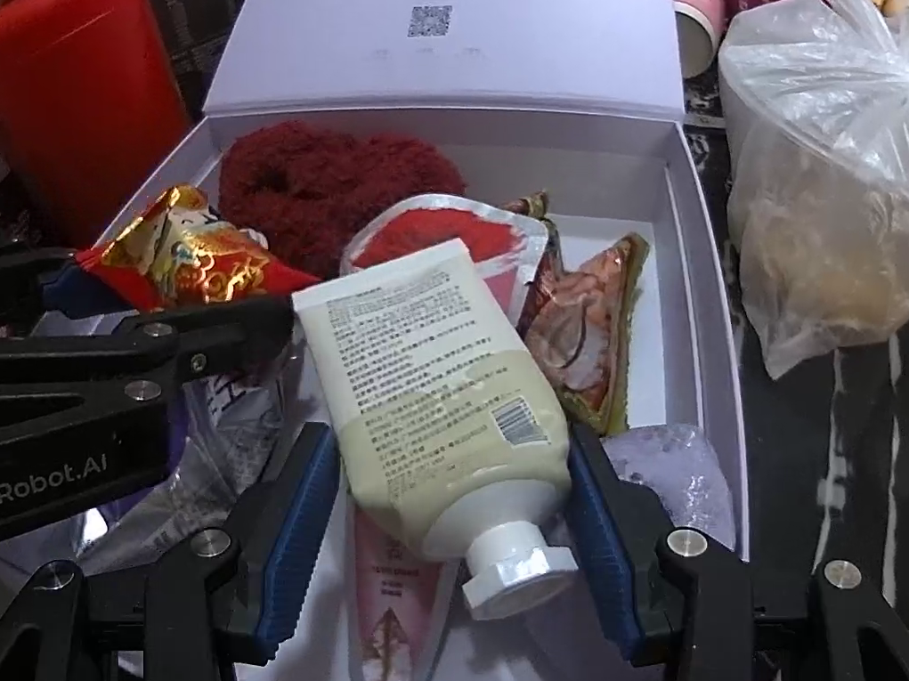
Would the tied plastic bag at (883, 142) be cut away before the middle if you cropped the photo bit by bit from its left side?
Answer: no
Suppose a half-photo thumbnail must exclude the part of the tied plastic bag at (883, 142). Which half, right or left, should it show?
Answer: left
